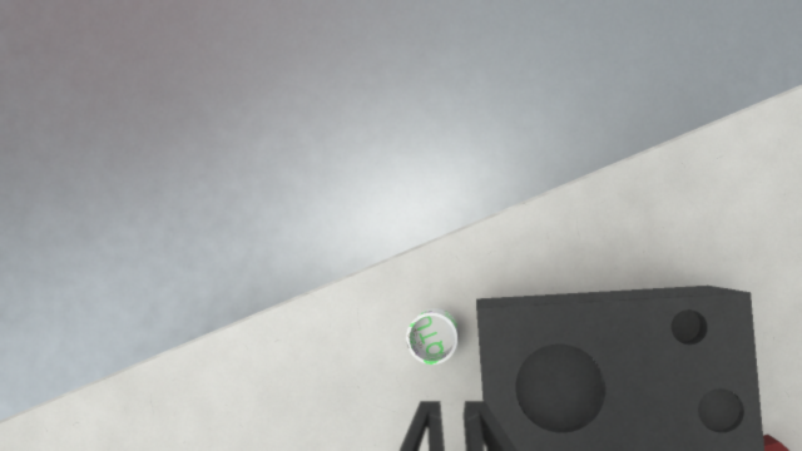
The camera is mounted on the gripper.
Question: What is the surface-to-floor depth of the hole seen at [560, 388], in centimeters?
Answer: 1 cm

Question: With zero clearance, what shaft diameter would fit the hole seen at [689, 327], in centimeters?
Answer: 2 cm

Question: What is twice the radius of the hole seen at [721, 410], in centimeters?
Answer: 2 cm

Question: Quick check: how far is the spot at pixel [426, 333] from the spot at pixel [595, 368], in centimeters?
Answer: 11 cm

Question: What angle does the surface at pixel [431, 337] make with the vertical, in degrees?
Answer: 90 degrees

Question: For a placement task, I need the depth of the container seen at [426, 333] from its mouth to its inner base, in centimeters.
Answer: 3 cm

